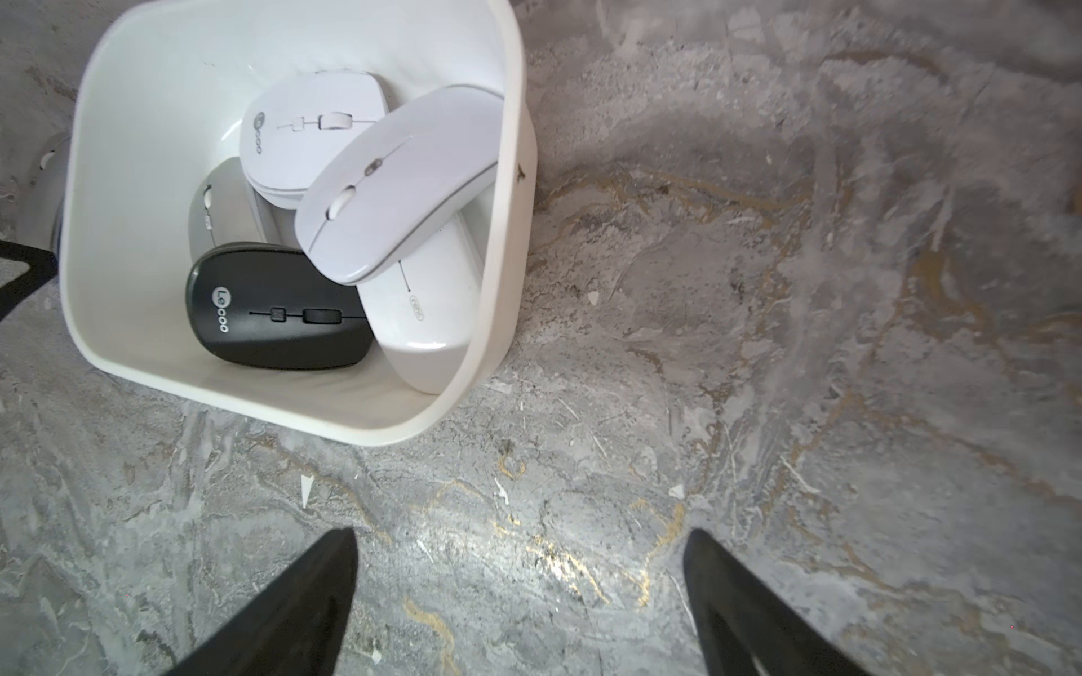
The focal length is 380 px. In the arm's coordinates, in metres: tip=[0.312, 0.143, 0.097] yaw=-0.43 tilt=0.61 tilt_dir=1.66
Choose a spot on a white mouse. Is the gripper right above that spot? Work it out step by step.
White mouse: at (306, 118)
Where the gripper would land: (581, 461)
Offset right in the picture ≈ -0.133 m
Offset up in the picture ≈ 0.157 m
Picture right, in the arm's axes = (cos(yaw), sin(yaw)) = (cos(-0.43), sin(-0.43)) = (0.909, -0.417)
Picture up, in the arm's axes = (-sin(yaw), cos(yaw)) = (0.417, 0.909)
Move = offset right · picture right + offset up · picture up = -0.133 · (0.909, -0.417) + 0.157 · (0.417, 0.909) = (-0.055, 0.198) m
Target = tip + move = (0.312, 0.143) + (-0.055, 0.198) = (0.257, 0.341) m
Length of the move = √((-0.055)² + 0.198²) = 0.205 m
Lined up (within 0.02 m)? 0.205 ≥ 0.02, so no
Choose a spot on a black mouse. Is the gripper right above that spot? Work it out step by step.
Black mouse: at (272, 315)
Where the gripper would land: (581, 461)
Offset right in the picture ≈ -0.144 m
Offset up in the picture ≈ 0.063 m
Picture right, in the arm's axes = (cos(yaw), sin(yaw)) = (cos(-0.43), sin(-0.43)) = (0.909, -0.417)
Picture up, in the arm's axes = (-sin(yaw), cos(yaw)) = (0.417, 0.909)
Move = offset right · picture right + offset up · picture up = -0.144 · (0.909, -0.417) + 0.063 · (0.417, 0.909) = (-0.105, 0.117) m
Target = tip + move = (0.312, 0.143) + (-0.105, 0.117) = (0.207, 0.260) m
Length of the move = √((-0.105)² + 0.117²) = 0.157 m
Lined up (within 0.02 m)? 0.157 ≥ 0.02, so no
